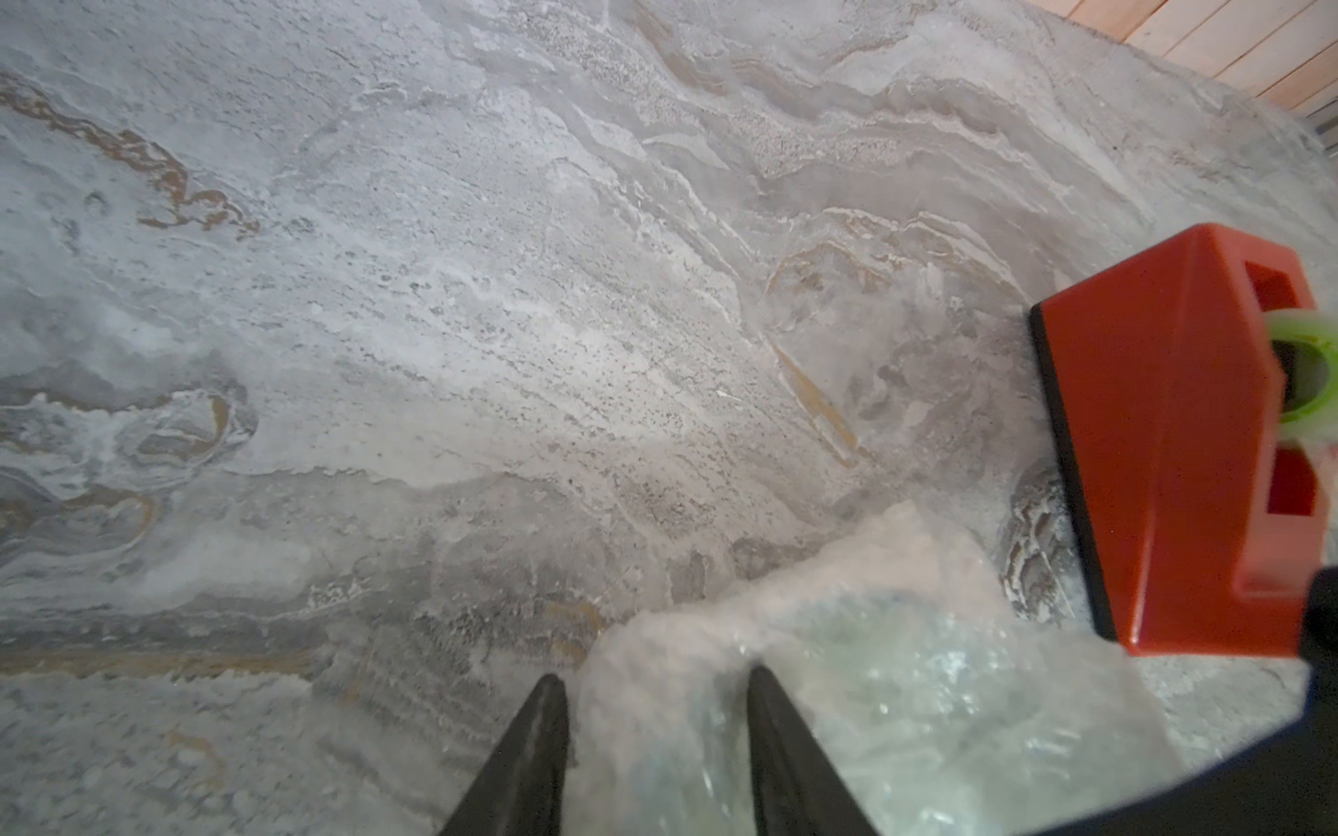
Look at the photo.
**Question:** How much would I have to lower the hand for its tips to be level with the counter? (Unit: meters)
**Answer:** 0.046 m

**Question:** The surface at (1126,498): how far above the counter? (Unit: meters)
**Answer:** 0.021 m

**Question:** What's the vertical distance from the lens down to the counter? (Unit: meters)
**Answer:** 0.146 m

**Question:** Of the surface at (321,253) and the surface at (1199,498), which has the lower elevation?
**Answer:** The surface at (321,253)

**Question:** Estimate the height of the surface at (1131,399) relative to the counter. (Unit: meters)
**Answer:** 0.030 m

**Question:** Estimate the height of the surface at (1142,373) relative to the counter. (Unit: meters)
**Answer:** 0.035 m

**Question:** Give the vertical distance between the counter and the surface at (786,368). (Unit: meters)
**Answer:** 0.000 m

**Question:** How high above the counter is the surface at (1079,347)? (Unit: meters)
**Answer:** 0.018 m

